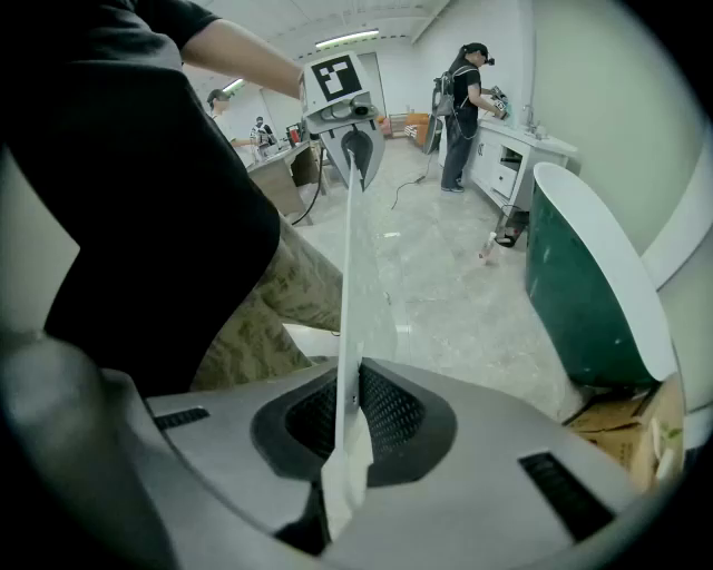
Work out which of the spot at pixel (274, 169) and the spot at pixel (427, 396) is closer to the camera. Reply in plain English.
Between the spot at pixel (274, 169) and the spot at pixel (427, 396), the one that comes first in depth is the spot at pixel (427, 396).
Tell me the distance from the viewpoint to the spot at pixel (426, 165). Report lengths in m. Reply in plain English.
The camera is separated from the spot at pixel (426, 165) by 2.20 metres.
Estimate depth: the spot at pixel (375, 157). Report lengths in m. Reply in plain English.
The camera sees the spot at pixel (375, 157) at a depth of 0.22 metres.
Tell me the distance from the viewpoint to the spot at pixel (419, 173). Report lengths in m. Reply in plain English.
The spot at pixel (419, 173) appears at a camera distance of 2.05 metres.
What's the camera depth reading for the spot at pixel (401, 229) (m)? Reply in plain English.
The camera sees the spot at pixel (401, 229) at a depth of 1.44 metres.
